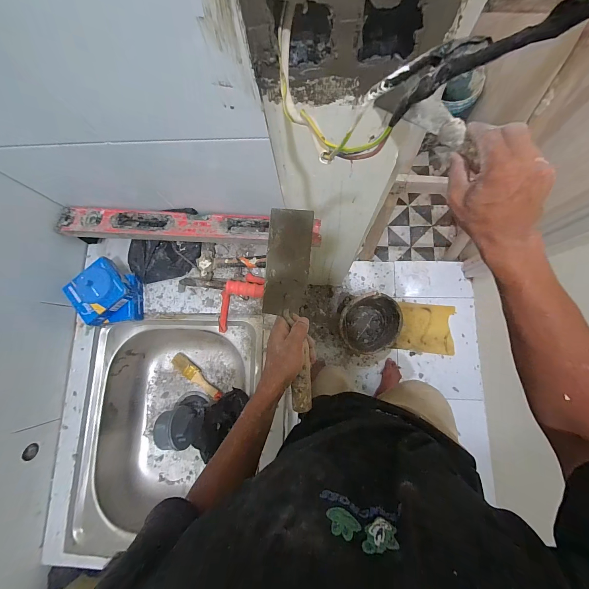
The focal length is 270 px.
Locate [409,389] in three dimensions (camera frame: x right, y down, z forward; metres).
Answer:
(0.333, 0.274, 0.797)

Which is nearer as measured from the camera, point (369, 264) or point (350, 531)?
point (350, 531)

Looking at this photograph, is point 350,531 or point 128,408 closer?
point 350,531

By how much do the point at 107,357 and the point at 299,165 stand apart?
0.600 meters

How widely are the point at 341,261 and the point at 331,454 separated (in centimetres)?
75.7

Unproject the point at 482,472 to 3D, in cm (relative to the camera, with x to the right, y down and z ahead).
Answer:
(87.4, 82.8, 127.8)

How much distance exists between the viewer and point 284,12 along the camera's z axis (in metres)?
0.285

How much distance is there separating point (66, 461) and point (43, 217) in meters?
0.575

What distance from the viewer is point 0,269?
569mm

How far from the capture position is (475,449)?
4.277ft

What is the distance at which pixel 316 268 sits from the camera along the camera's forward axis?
4.031 ft

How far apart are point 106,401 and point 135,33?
4.242ft

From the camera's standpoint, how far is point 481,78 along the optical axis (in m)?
1.314

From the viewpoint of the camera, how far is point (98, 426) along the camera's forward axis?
0.625 m

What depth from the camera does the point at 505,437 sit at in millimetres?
1249

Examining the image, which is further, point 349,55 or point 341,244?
point 341,244

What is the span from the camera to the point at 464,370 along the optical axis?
1373 mm

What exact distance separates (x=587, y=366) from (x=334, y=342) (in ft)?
3.910

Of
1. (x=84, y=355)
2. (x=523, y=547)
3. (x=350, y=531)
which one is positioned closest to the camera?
(x=350, y=531)

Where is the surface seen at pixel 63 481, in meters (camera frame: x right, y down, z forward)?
(-0.516, 0.418, 0.612)

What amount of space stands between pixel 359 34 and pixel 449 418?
2.693ft

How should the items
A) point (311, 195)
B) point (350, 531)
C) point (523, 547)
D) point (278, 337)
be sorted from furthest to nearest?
1. point (311, 195)
2. point (278, 337)
3. point (523, 547)
4. point (350, 531)

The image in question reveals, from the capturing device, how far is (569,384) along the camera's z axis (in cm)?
28.2
